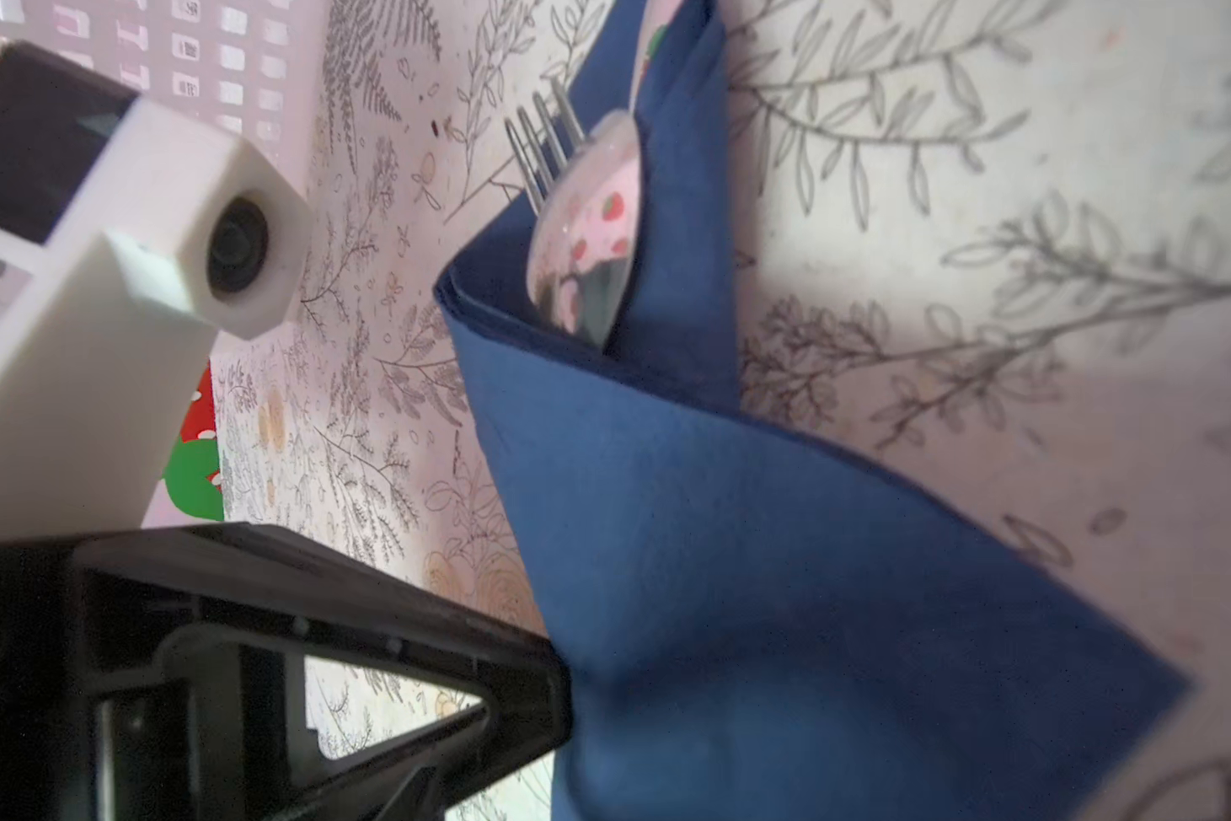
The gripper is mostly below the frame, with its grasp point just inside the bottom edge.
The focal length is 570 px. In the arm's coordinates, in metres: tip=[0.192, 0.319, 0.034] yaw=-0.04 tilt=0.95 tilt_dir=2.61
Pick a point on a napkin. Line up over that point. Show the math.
Napkin: pixel (754, 797)
Where the gripper would land: (680, 748)
Error right in the image ≈ 0.022 m
Error up in the image ≈ 0.004 m
Image right, in the arm's axes = (cos(yaw), sin(yaw)) = (cos(-0.04), sin(-0.04)) = (0.999, -0.040)
Image up, in the arm's axes = (-sin(yaw), cos(yaw)) = (0.040, 0.999)
Move = error right · image right + error up · image up = 0.022 · (0.999, -0.040) + 0.004 · (0.040, 0.999) = (0.022, 0.003) m
Target = tip + move = (0.192, 0.319) + (0.022, 0.003) = (0.214, 0.322) m
Length of the move = √(0.022² + 0.003²) = 0.022 m
Lined up to begin with (within 0.02 m)? 0.022 ≥ 0.02, so no
